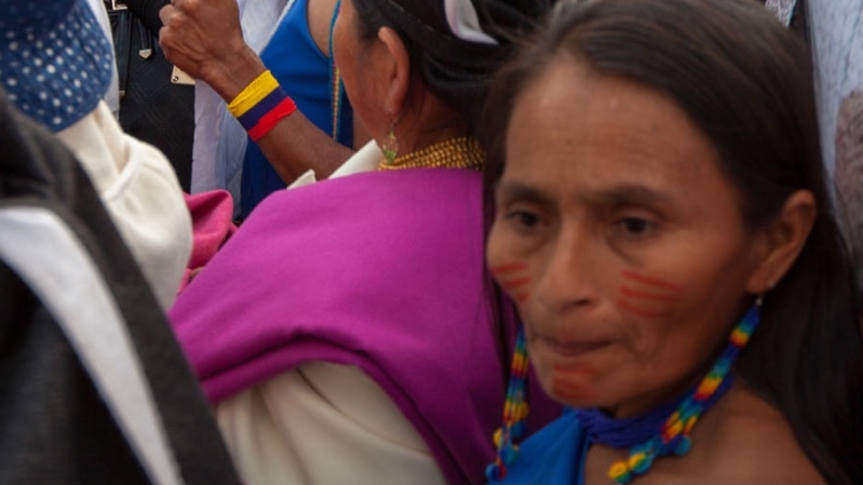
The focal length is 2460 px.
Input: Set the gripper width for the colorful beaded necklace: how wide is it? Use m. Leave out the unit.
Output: 0.13
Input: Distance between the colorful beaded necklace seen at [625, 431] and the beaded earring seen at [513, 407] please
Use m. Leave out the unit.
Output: 0.11
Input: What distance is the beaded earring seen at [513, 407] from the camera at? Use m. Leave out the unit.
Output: 1.48
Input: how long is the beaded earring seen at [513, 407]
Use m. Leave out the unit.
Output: 0.09
